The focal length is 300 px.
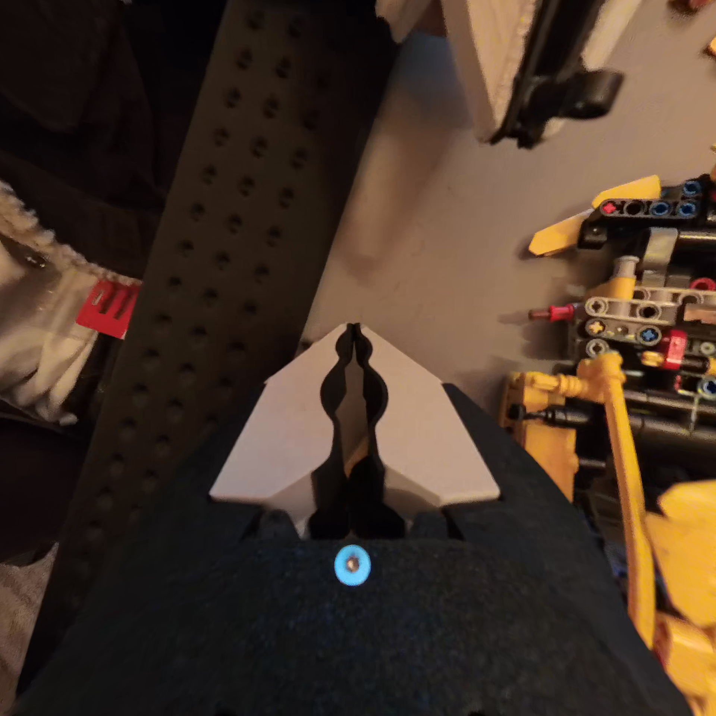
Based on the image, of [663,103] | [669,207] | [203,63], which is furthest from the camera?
[203,63]

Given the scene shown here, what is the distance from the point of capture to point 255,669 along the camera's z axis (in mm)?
40

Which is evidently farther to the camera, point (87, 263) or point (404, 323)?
point (87, 263)

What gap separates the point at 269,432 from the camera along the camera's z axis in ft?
0.258

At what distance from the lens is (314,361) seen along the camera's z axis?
0.106 m

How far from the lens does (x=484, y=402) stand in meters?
0.148

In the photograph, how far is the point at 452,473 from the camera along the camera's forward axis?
0.068 metres

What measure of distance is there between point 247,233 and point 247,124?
0.059 metres

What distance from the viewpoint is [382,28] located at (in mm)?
156

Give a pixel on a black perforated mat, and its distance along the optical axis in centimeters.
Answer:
[232, 194], 16.5 centimeters

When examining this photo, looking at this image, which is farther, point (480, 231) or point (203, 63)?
point (203, 63)

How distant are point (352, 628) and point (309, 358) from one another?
0.077 m

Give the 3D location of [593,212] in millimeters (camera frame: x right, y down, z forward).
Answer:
(95, -59, 122)

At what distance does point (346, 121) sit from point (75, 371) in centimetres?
28.7

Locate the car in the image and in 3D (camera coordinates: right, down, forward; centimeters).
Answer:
(639, 348), at (10.6, -0.3, 11.4)

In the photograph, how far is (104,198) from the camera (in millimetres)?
203

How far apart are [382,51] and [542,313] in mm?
160

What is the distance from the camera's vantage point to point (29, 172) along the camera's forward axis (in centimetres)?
16.7

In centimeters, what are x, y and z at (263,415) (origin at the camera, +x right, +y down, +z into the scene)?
(-2.6, 1.6, 8.3)
